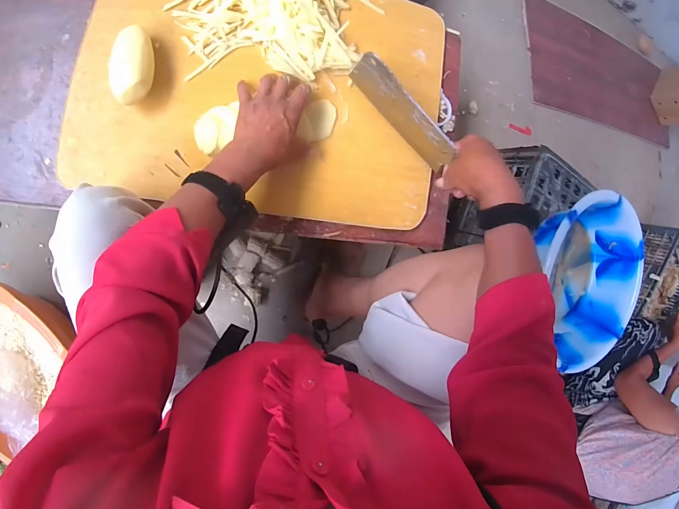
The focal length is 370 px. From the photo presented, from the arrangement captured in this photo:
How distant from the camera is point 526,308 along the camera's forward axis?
0.335m

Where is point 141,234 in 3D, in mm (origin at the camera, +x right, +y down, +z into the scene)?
(-180, -16, 301)

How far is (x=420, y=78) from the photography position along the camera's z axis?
0.550 m

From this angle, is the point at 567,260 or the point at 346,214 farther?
the point at 567,260

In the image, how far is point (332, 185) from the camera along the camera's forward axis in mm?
534

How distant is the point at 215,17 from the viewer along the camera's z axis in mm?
449

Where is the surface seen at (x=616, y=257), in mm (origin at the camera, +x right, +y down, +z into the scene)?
(671, 19, 715)

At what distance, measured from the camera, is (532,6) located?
2.830 ft

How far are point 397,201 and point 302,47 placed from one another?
28.0 cm

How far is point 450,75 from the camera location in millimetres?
580

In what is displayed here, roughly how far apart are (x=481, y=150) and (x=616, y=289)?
2.094 ft

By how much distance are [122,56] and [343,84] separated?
333 mm

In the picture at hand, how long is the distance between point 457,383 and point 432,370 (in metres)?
0.042

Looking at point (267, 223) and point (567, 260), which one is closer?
point (267, 223)

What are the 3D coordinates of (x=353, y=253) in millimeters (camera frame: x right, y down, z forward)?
(32, -2, 833)

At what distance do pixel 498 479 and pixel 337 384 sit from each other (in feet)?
0.522

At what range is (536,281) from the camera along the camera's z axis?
1.123 ft

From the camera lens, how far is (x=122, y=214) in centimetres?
32.5

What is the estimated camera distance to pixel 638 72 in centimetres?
101.4

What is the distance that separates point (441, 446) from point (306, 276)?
0.614 meters
